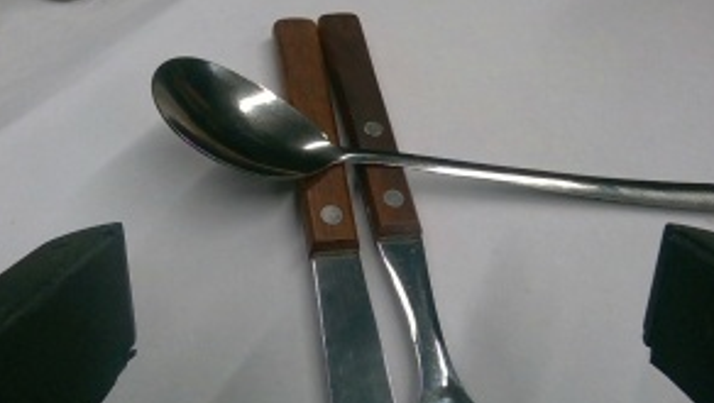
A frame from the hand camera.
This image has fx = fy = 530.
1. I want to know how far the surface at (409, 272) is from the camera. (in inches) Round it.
About 5 inches
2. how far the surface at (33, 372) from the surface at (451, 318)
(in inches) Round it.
About 4 inches
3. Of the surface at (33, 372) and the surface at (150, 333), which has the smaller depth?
The surface at (33, 372)
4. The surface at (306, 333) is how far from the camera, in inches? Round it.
About 5 inches
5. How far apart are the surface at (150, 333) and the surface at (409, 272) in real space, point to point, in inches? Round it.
About 3 inches
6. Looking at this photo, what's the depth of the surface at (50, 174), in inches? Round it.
About 6 inches
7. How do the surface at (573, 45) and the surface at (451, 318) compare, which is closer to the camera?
The surface at (451, 318)
